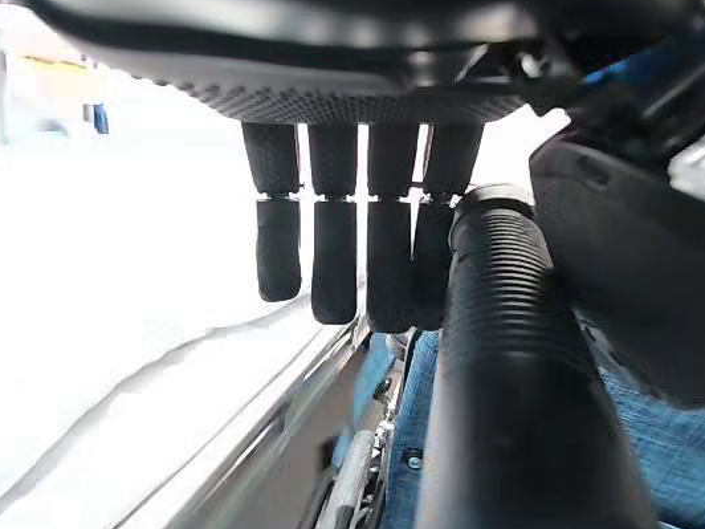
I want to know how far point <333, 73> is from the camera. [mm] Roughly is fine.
62 millimetres
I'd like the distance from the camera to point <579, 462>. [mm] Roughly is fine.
45 millimetres
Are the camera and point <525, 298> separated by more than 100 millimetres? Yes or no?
no
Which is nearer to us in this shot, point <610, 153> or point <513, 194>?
point <610, 153>
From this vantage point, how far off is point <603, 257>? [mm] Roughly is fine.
64 millimetres
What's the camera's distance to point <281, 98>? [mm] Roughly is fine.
74 millimetres
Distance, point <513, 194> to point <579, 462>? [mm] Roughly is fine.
70 millimetres
